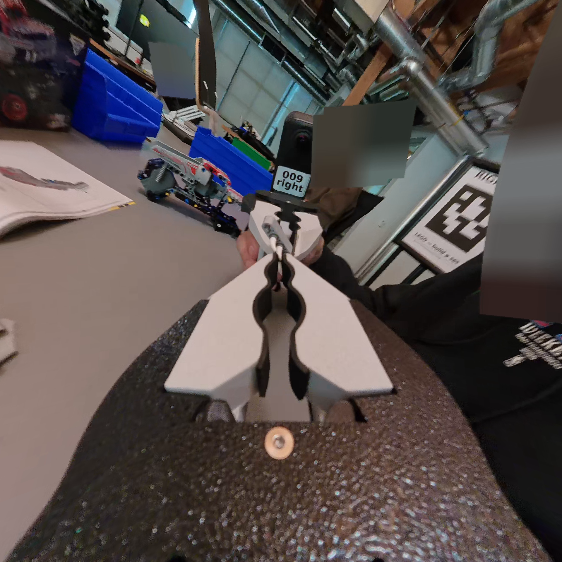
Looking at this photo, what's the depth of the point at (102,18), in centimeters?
227.0 centimeters
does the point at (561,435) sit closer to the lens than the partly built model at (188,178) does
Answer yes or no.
yes
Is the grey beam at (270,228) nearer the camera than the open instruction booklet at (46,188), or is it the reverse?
the grey beam
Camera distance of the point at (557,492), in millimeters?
159 millimeters
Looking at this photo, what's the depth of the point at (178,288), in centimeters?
25.4 centimeters
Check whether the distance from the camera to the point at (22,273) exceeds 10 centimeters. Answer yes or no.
yes
